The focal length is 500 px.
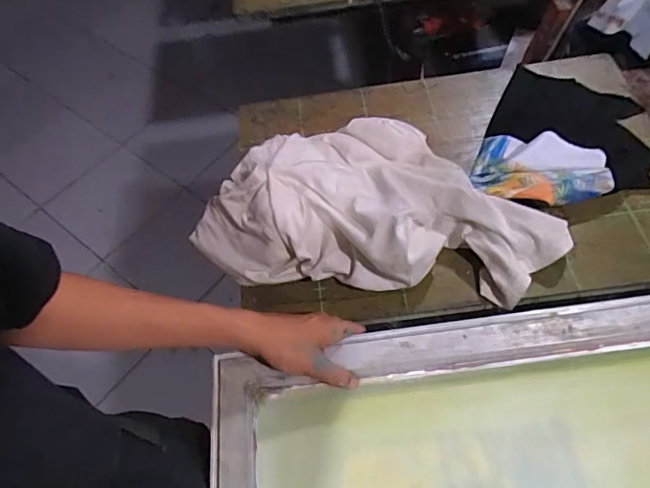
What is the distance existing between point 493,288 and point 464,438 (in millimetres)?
173

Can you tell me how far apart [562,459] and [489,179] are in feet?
1.087

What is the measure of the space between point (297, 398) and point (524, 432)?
0.234 metres

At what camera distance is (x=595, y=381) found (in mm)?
517

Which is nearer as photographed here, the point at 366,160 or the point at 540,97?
the point at 366,160

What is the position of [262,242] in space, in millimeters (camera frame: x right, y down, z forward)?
(-74, -2, 596)

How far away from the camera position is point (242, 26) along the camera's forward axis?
226.0 cm

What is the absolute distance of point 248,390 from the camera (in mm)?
533

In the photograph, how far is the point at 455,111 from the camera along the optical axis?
0.741m

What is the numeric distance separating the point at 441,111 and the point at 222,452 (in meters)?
0.557

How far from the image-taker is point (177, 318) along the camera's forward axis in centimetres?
48.1

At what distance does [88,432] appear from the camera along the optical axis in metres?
0.351

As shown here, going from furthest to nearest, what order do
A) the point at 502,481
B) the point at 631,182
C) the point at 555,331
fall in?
the point at 631,182, the point at 555,331, the point at 502,481

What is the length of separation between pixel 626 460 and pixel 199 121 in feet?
6.234

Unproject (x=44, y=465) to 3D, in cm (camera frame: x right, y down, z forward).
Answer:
(-16.9, 13.4, 30.3)

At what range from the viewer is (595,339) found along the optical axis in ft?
1.739

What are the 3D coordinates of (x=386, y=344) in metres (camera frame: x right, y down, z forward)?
(0.066, 0.108, 0.544)

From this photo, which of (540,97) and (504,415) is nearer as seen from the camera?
(504,415)

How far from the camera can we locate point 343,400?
21.20 inches

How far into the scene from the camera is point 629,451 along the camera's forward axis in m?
0.492

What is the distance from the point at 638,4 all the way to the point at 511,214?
0.478 m

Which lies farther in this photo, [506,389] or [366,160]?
[366,160]

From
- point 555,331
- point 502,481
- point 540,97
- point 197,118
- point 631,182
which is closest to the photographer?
point 502,481
